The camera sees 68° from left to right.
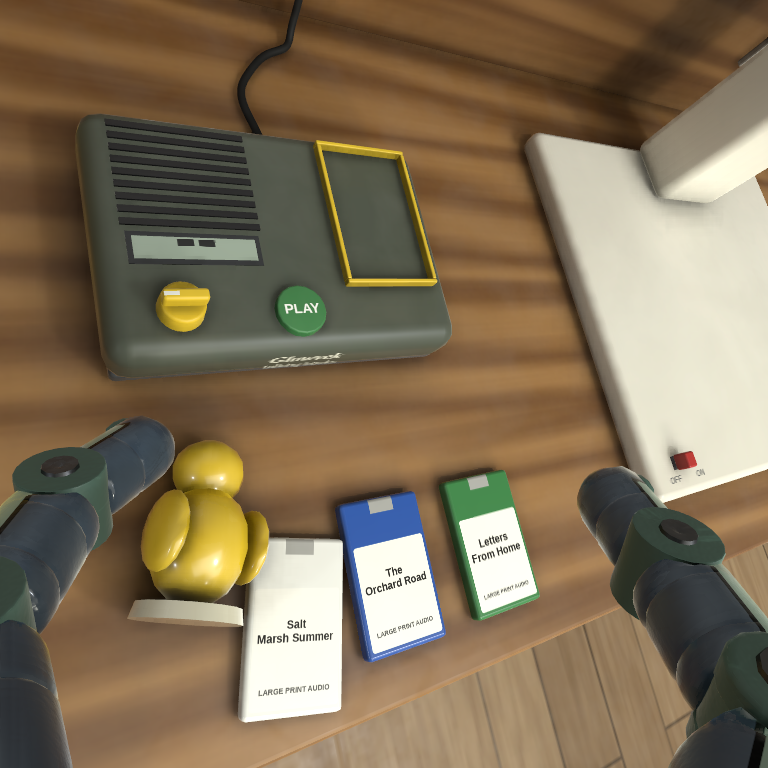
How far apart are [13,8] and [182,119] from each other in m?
0.119

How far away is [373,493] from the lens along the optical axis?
386mm

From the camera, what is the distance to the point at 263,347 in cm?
33.6

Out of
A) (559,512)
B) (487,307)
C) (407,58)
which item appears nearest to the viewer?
(559,512)

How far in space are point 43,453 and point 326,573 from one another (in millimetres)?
287

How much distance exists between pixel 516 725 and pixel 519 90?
132.9 cm

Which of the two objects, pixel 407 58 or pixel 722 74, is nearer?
pixel 407 58

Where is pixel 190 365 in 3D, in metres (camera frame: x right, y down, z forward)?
(-0.109, -0.010, 0.323)

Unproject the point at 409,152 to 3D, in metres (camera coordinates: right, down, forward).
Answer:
(0.022, -0.204, 0.502)

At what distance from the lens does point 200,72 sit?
425 mm

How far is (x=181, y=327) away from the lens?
30.7 cm

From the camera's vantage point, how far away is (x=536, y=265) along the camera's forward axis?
1.752 ft

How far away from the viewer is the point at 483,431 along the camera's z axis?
0.445 m

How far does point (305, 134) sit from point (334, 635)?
1.205 ft

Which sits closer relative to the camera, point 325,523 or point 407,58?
point 325,523

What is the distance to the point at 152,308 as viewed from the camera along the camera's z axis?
30.9 centimetres

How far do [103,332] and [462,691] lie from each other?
126.6 centimetres

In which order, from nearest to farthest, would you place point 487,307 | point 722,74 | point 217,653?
point 217,653, point 487,307, point 722,74

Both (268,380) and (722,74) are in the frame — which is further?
(722,74)

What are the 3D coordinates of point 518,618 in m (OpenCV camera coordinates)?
(0.096, 0.168, 0.408)

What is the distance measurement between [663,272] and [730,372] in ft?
0.405

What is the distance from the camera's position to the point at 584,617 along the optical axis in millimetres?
435

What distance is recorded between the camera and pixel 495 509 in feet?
1.359
